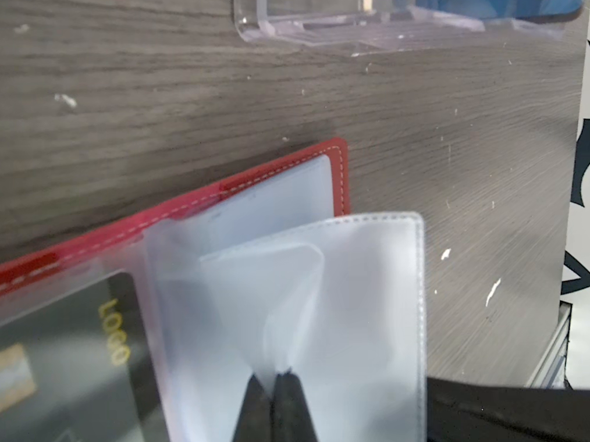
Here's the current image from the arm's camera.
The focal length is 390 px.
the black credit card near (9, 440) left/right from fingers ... Left by 5.3 centimeters.
